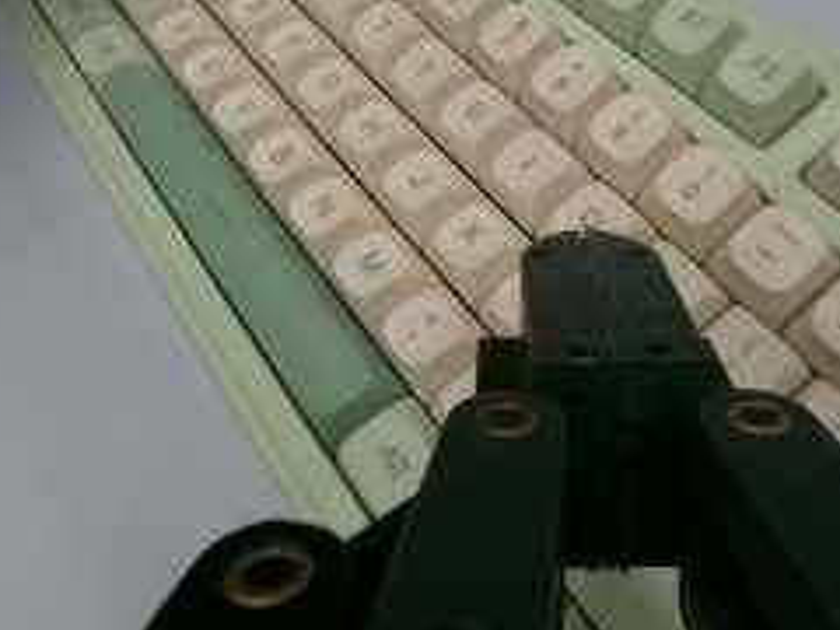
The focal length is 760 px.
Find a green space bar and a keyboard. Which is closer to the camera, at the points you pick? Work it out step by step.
Green space bar: at (323, 358), depth ≈ 14.6 cm
Keyboard: at (390, 71), depth ≈ 17.9 cm
Comparison: 14.6 < 17.9
Answer: green space bar
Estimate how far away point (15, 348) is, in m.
0.191
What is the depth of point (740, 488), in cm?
6.1
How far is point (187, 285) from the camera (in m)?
0.165
